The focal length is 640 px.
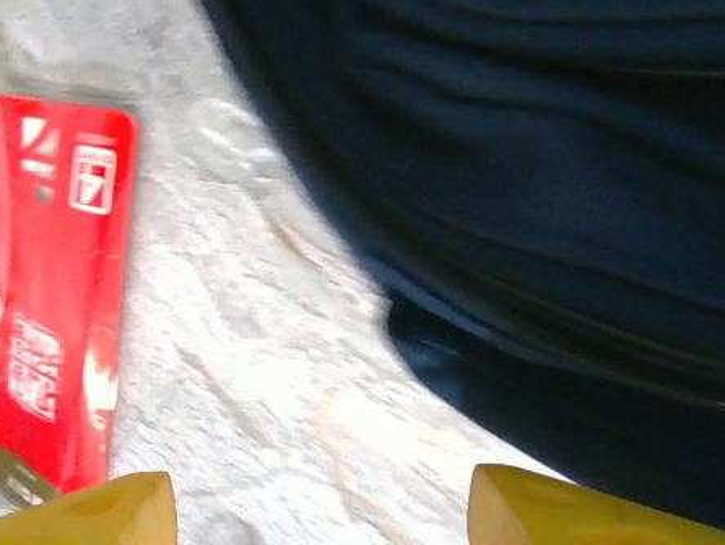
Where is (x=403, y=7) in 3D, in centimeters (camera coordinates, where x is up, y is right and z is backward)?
(4.6, 0.7, -10.9)

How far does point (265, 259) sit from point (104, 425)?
95 millimetres

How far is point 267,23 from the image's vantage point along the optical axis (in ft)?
0.389

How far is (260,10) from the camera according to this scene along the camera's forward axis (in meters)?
0.119

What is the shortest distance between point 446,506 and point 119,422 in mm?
125

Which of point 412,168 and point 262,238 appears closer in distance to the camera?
point 412,168

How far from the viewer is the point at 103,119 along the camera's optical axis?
21.2 cm

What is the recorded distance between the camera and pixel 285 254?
189 millimetres

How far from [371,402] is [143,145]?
0.380 ft

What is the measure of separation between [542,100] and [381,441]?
111mm

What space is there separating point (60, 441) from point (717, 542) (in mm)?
225

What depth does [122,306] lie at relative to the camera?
0.728 ft

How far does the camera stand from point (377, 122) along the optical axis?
0.111 m

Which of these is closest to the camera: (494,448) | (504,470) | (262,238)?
(504,470)

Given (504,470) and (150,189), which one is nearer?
(504,470)

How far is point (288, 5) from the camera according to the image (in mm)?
119

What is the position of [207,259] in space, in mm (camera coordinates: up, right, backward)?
(4, -50, -203)

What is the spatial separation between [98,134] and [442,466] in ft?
0.512

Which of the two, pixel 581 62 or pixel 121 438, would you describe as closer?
pixel 581 62

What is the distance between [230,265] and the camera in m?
0.199

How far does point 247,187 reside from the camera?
0.193 meters

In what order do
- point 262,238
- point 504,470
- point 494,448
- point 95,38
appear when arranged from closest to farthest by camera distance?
point 504,470 → point 494,448 → point 262,238 → point 95,38

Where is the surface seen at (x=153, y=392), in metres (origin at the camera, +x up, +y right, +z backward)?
(-0.042, -0.073, -0.219)
